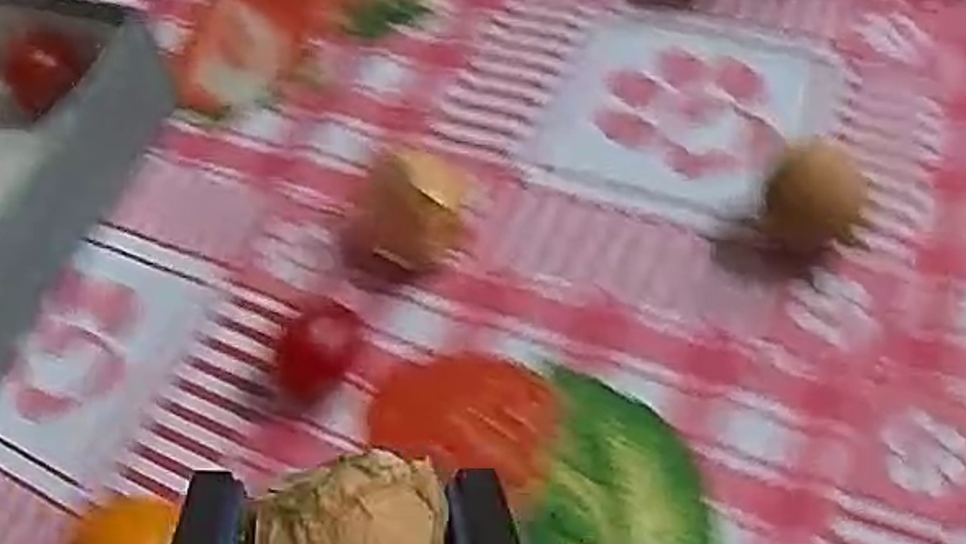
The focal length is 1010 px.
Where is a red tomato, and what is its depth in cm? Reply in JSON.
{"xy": [322, 341], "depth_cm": 21.9}
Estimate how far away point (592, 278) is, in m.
0.23
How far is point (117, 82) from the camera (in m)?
0.27
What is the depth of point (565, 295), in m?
0.23
